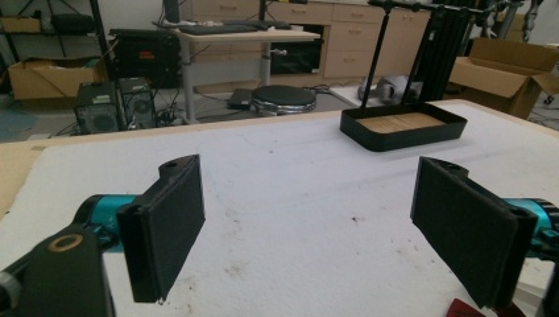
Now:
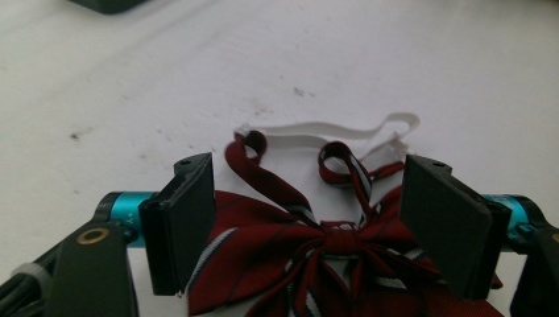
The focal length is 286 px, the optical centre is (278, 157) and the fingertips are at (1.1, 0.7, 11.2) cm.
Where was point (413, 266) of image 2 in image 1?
out of view
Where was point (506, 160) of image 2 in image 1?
out of view
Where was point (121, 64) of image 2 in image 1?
[380, 185]
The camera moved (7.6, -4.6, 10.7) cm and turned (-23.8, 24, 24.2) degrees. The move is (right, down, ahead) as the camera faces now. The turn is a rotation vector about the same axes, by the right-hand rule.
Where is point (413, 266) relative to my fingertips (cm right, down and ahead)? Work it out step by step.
Match in image 1: out of view, so can't triangulate
Depth: about 10.2 cm
Right of the camera = (x - centre x) * depth / focal length = (413 - 278) * 10.2 / 286 = 4.8 cm
Down from the camera = (y - centre y) * depth / focal length = (266 - 157) * 10.2 / 286 = 3.9 cm
From the fingertips = (right, down, depth) - fingertips = (4.8, 3.9, 10.2) - (1.1, 0.7, 11.2) = (3.7, 3.2, -1.0) cm
Between the fingers? no
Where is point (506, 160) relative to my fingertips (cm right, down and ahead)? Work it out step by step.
Match in image 1: out of view, so can't triangulate
Depth: about 16.7 cm
Right of the camera: about 13.5 cm
Down from the camera: about 0.2 cm
From the fingertips = (right, down, depth) - fingertips = (13.5, 0.2, 16.7) - (1.1, 0.7, 11.2) = (12.4, -0.5, 5.5) cm
Between the fingers? no
